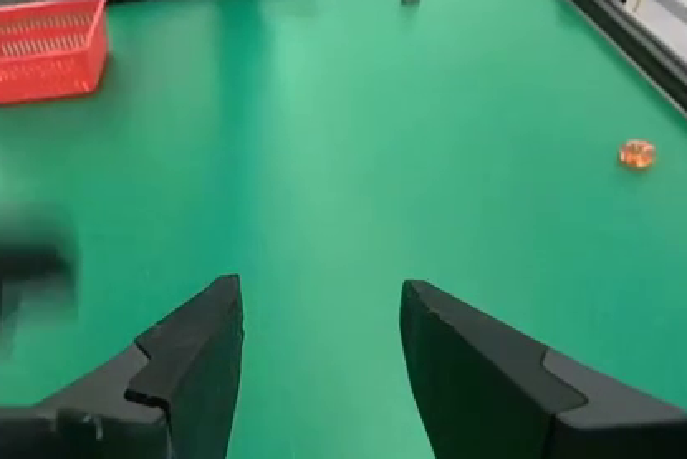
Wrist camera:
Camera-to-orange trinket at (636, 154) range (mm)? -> 421 mm
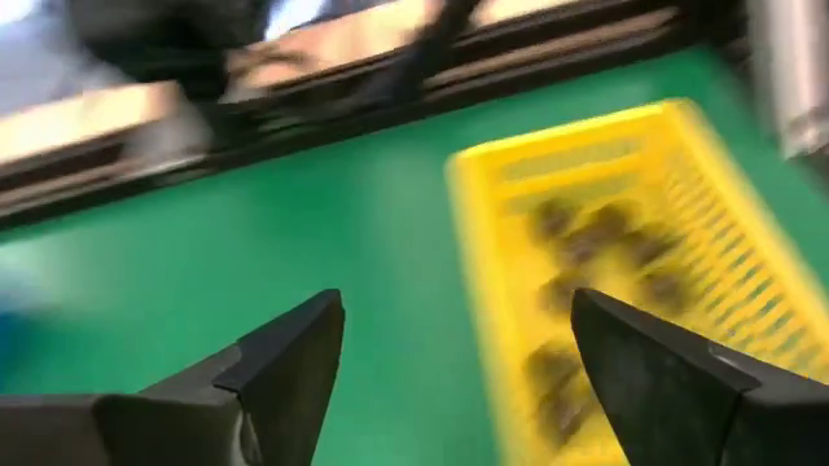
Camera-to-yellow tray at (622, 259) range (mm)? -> 218 mm
